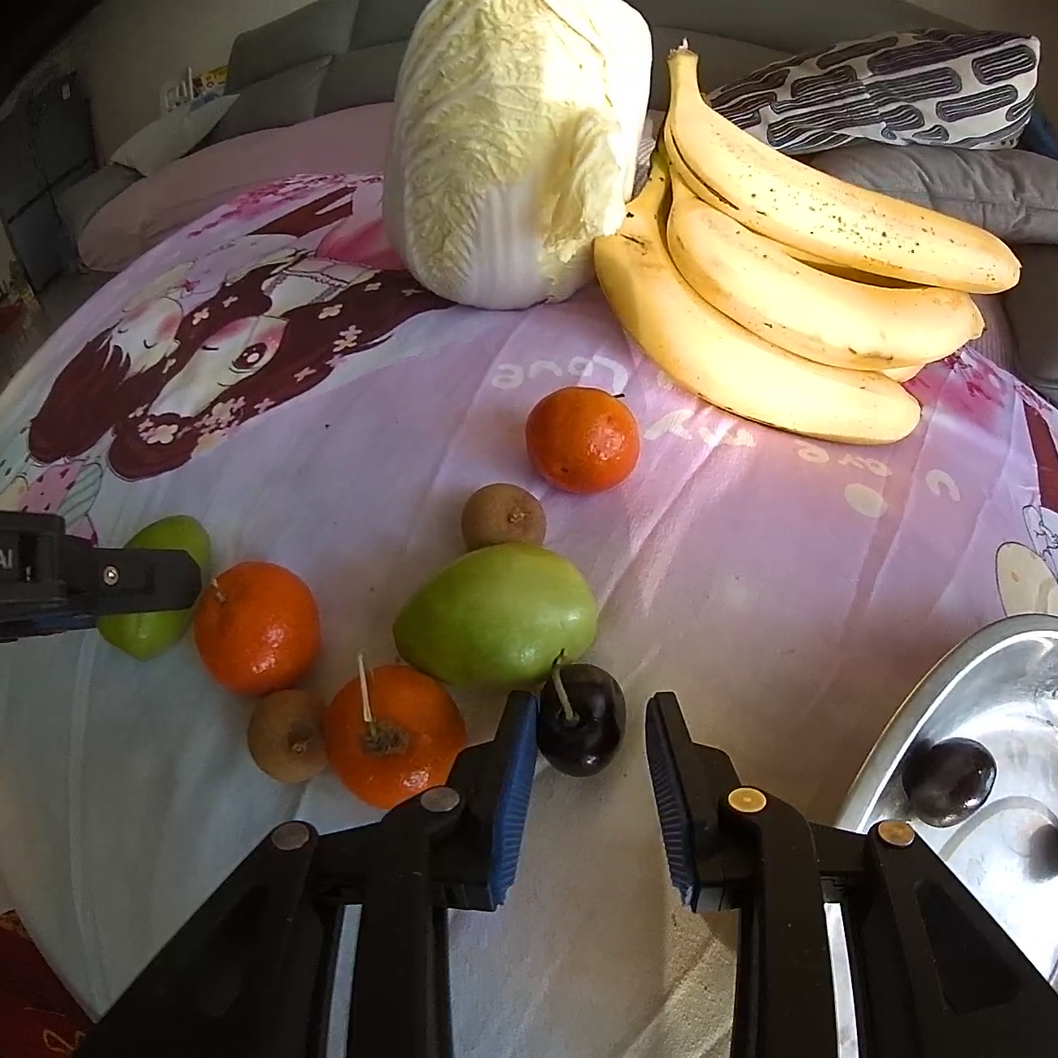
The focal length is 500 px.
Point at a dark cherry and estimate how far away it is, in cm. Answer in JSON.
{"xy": [582, 721], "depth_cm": 11.4}
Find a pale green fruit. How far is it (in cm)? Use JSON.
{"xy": [496, 615], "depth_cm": 11.9}
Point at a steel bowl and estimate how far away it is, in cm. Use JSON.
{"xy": [1009, 644], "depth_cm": 11.9}
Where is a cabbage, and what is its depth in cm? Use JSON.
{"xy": [513, 146], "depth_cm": 12.6}
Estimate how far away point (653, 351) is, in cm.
19.3
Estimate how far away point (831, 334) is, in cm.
16.1
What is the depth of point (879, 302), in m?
0.16
